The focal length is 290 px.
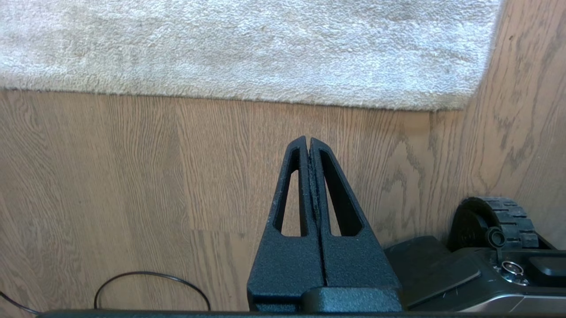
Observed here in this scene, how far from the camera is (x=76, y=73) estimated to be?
1.546ft

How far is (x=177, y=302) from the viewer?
69.4 centimetres

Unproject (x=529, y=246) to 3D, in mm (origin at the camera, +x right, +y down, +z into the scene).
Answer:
(359, 121, 416)

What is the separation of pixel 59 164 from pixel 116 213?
14.4cm

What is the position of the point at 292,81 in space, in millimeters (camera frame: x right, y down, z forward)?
(14, -130, 457)

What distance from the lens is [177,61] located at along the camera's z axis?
0.453 meters

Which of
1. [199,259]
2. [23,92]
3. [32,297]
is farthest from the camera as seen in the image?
[32,297]

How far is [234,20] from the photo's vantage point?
16.76 inches

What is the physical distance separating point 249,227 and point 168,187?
179 mm

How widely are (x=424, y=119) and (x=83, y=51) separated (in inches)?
22.38

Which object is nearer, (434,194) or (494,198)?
(494,198)

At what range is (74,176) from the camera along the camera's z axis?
1.865 ft

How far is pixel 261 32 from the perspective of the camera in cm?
43.1

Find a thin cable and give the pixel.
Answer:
(147,273)

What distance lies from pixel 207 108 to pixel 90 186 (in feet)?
1.001

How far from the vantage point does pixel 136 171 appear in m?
0.552

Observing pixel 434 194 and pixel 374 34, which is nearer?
pixel 374 34

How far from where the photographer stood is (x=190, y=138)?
1.696 feet
